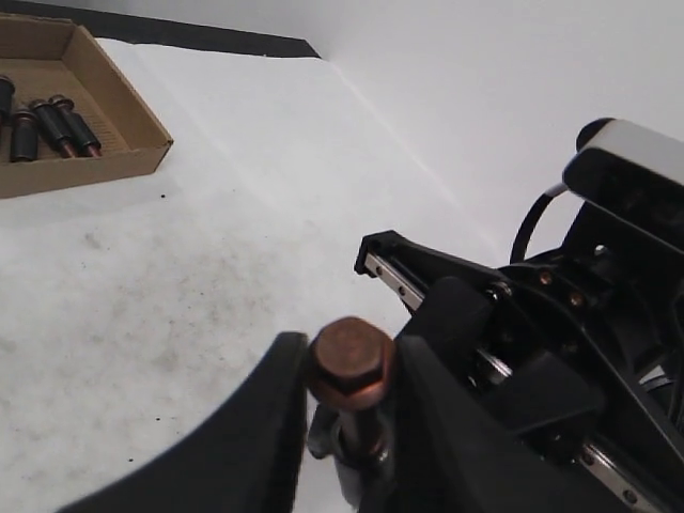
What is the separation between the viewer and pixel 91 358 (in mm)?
334

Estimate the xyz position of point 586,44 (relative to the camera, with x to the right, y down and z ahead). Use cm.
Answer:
(30.0, -23.3, 65.7)

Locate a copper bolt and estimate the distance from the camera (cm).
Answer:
(352, 362), 10.1 cm

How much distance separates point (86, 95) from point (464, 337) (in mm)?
449

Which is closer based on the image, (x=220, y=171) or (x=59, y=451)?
(x=59, y=451)

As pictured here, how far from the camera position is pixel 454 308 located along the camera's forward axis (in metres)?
0.182

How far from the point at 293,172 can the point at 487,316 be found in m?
0.450

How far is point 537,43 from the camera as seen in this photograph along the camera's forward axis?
68.9 cm

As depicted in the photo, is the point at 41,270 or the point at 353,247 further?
the point at 353,247

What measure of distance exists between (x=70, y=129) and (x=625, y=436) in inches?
16.92

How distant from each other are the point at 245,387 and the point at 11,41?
486mm

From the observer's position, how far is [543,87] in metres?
0.699

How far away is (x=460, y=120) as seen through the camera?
2.548ft

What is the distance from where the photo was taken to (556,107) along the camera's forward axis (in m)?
0.696

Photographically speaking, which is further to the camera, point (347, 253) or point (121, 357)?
point (347, 253)

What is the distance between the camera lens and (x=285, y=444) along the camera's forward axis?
0.091 metres

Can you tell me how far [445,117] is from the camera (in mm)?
788

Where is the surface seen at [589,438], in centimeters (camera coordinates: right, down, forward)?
(7.7, 6.4, 16.7)
